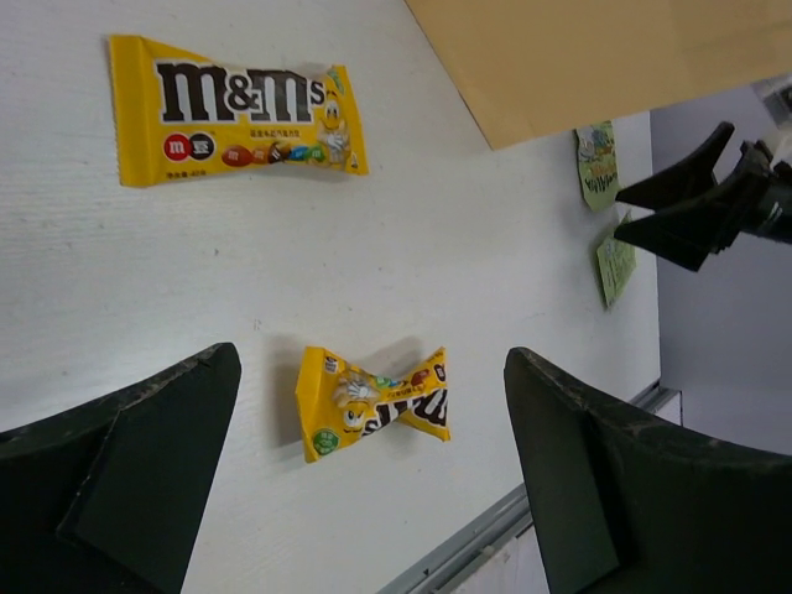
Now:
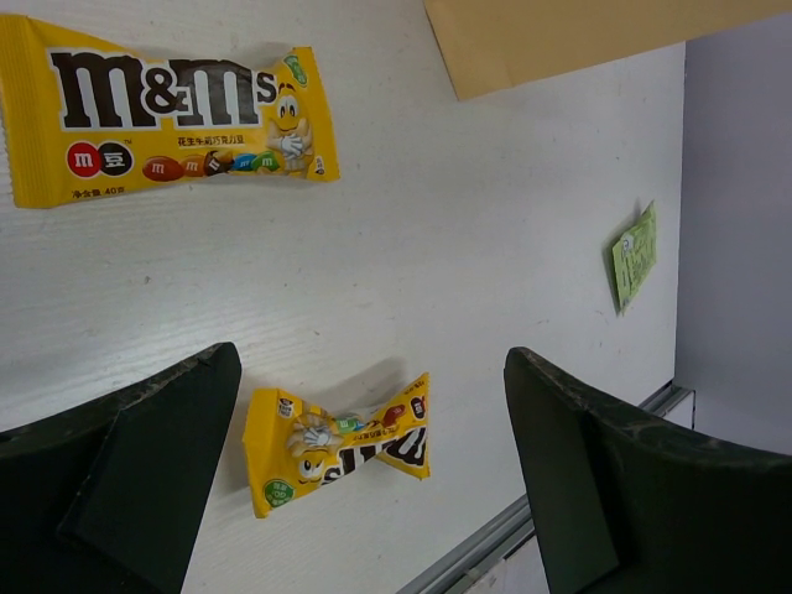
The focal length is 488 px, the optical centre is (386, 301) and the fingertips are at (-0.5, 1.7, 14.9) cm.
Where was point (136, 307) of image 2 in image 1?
[208, 275]
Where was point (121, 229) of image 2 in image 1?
[199, 208]
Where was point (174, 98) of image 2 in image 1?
[249, 99]
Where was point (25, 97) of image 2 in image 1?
[134, 98]
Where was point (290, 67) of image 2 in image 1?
[333, 79]
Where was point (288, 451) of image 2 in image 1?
[334, 402]
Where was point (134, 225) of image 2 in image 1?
[208, 206]
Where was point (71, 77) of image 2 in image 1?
[171, 82]
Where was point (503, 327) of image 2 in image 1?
[505, 316]
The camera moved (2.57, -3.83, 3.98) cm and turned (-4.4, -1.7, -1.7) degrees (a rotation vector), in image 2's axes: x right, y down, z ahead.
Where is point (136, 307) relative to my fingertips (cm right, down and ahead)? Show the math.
In image 1: (208, 275)
Lens distortion: small
Corrected for the turn = (208, 275) rotated by (4.4, 1.7, 1.7) degrees = (224, 233)
Disparity in x = 224 - 136 = 88 px
Pixels from centre = 224 - 386 = -162 px
Depth = (focal length · move right - pixels from centre · move ahead) / disparity = (488 · 2.57 - (-162) · 3.98) / 88 = (1254.16 - (-644.76)) / 88 = 1898.92 / 88 = 21.6 cm
Right of the camera = (x - centre x) · depth / focal length = (136 - 386) · 21.6 / 488 = -11.1 cm
Down from the camera = (y - centre y) · depth / focal length = (307 - 301) · 21.6 / 488 = 0.3 cm
From the fingertips = (right, down, depth) - fingertips = (-11.1, 0.3, 21.6) - (-0.5, 1.7, 14.9) = (-10.6, -1.4, 6.7) cm
Between the fingers? no
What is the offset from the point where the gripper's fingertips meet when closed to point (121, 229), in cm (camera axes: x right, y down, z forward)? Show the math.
In image 1: (199, 208)
Lens distortion: small
Corrected for the turn = (199, 208) rotated by (4.4, 1.7, 1.7) degrees = (216, 164)
Disparity in x = 216 - 121 = 95 px
Pixels from centre = 216 - 386 = -170 px
Depth = (focal length · move right - pixels from centre · move ahead) / disparity = (488 · 2.57 - (-170) · 3.98) / 95 = (1254.16 - (-676.6)) / 95 = 1930.76 / 95 = 20.3 cm
Right of the camera = (x - centre x) · depth / focal length = (121 - 386) · 20.3 / 488 = -11.0 cm
Down from the camera = (y - centre y) · depth / focal length = (229 - 301) · 20.3 / 488 = -3.0 cm
From the fingertips = (right, down, depth) - fingertips = (-11.0, -3.0, 20.3) - (-0.5, 1.7, 14.9) = (-10.5, -4.7, 5.4) cm
Between the fingers? no
